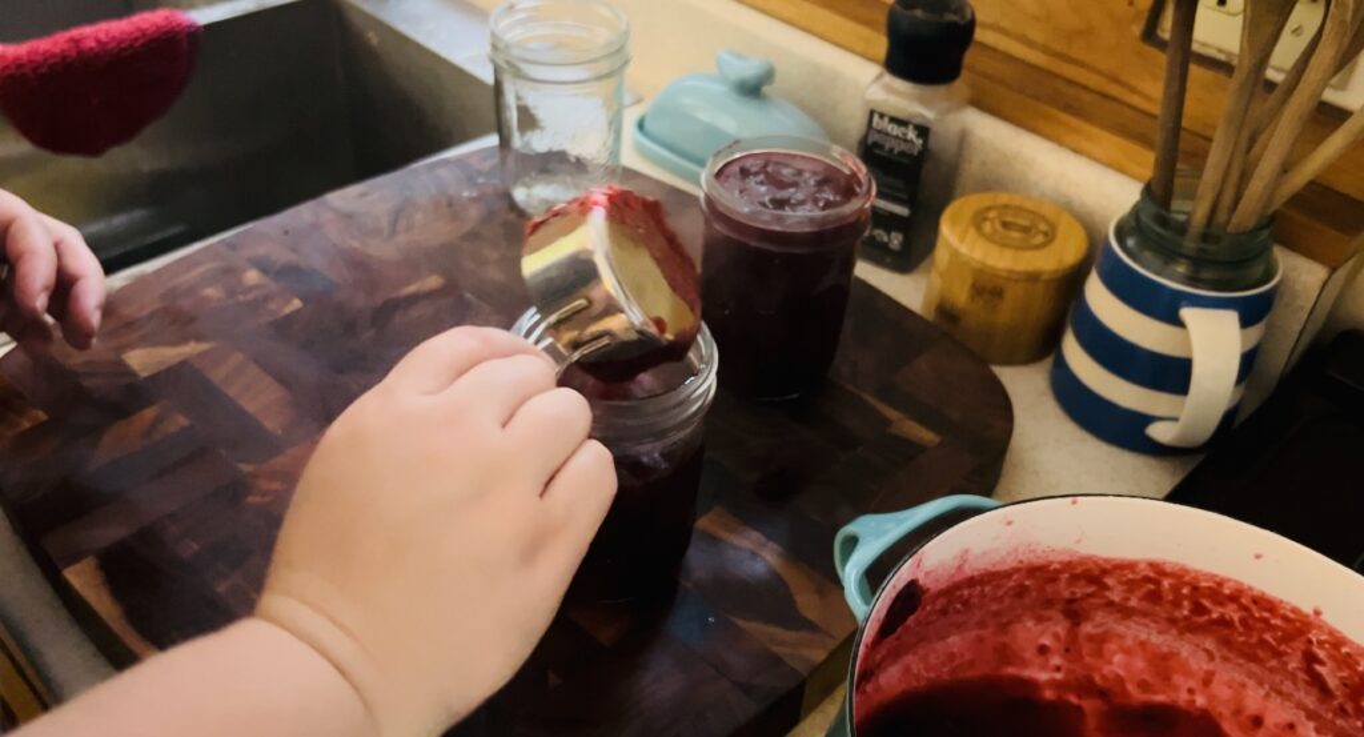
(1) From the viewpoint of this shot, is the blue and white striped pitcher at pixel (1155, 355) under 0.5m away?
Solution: nope
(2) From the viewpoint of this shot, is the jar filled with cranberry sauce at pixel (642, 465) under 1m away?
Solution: yep
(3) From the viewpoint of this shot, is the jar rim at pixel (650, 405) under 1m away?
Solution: yep
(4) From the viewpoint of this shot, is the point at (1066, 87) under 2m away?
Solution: yep
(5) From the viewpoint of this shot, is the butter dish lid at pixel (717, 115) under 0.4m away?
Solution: nope
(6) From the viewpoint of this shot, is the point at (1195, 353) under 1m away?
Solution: yep
